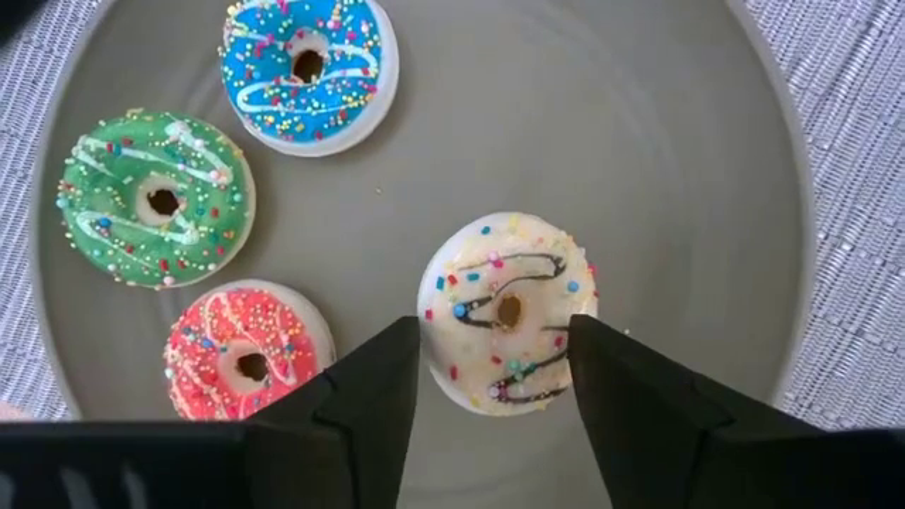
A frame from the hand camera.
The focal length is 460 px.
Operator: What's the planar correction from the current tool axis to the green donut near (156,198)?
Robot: Left: 3.8 inches and up: 1.1 inches
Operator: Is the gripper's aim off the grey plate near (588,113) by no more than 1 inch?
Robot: No
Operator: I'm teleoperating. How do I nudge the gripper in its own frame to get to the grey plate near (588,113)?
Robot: Right: 1.1 inches, up: 2.0 inches and forward: 1.5 inches
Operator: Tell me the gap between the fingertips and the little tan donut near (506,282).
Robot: Approx. 0.6 inches
